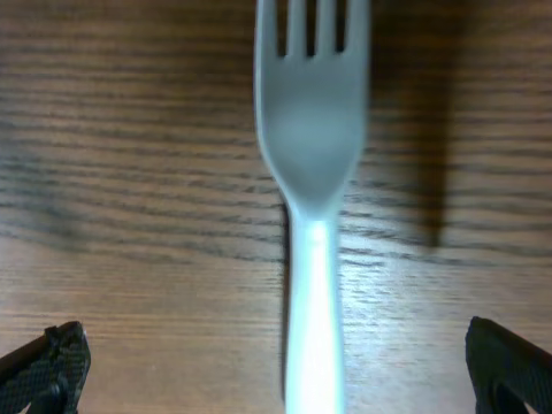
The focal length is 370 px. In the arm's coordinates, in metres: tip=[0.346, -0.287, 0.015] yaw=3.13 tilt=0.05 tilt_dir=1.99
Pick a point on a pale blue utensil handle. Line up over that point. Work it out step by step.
Pale blue utensil handle: pixel (314, 360)
Going straight down, the gripper lands at: (265, 286)
Offset right in the image ≈ 0.016 m
Offset up in the image ≈ -0.025 m
Image right, in the arm's axes = (cos(yaw), sin(yaw)) = (cos(3.13), sin(3.13)) = (-1.000, 0.012)
Image up, in the arm's axes = (-sin(yaw), cos(yaw)) = (-0.012, -1.000)
Move = offset right * image right + offset up * image up = 0.016 * (-1.000, 0.012) + (-0.025) * (-0.012, -1.000) = (-0.016, 0.025) m
Target = tip + move = (0.346, -0.287) + (-0.016, 0.025) = (0.330, -0.262) m
Distance to move = sqrt((-0.016)^2 + 0.025^2) = 0.030 m
Lined up before the move (within 0.02 m)? 0.030 >= 0.02, so no
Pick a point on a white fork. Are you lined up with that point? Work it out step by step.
White fork: pixel (309, 86)
Going straight down, the gripper lands at: (265, 286)
Offset right in the image ≈ 0.009 m
Offset up in the image ≈ 0.060 m
Image right, in the arm's axes = (cos(yaw), sin(yaw)) = (cos(3.13), sin(3.13)) = (-1.000, 0.012)
Image up, in the arm's axes = (-sin(yaw), cos(yaw)) = (-0.012, -1.000)
Move = offset right * image right + offset up * image up = 0.009 * (-1.000, 0.012) + 0.060 * (-0.012, -1.000) = (-0.010, -0.060) m
Target = tip + move = (0.346, -0.287) + (-0.010, -0.060) = (0.336, -0.347) m
Distance to move = sqrt((-0.010)^2 + (-0.060)^2) = 0.061 m
Lined up (within 0.02 m)? 0.061 >= 0.02, so no
